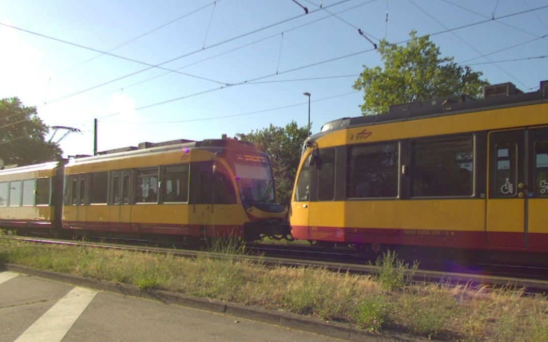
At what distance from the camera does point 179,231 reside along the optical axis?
16.8 m

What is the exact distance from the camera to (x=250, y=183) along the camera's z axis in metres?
15.1

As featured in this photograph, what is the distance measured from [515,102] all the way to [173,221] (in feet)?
37.2

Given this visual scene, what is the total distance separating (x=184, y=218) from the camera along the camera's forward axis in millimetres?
16686

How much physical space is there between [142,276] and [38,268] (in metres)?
3.62

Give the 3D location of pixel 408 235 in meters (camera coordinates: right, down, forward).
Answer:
(3.05, 1.43, 11.06)

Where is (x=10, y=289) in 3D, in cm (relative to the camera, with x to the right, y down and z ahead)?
(-526, 231, 991)

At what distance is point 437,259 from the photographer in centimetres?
1090

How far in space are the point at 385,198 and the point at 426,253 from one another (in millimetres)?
1558

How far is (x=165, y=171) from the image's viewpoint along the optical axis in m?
17.5

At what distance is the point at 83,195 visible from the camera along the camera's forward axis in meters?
21.9

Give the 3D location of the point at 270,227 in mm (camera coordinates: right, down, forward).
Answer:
(-112, 1671, 14749)

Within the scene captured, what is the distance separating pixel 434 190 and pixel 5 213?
2476cm

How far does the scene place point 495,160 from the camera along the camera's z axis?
9901 mm

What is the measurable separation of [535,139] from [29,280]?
35.3ft

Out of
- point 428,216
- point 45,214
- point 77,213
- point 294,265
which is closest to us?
point 428,216

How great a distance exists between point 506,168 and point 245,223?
777cm

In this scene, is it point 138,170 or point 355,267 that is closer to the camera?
point 355,267

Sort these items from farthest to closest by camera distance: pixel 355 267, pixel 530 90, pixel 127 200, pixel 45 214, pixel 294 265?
pixel 45 214, pixel 127 200, pixel 294 265, pixel 355 267, pixel 530 90

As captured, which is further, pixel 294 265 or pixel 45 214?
pixel 45 214

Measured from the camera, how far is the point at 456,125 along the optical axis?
34.8 feet

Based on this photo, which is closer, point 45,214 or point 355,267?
point 355,267

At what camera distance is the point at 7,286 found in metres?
10.1
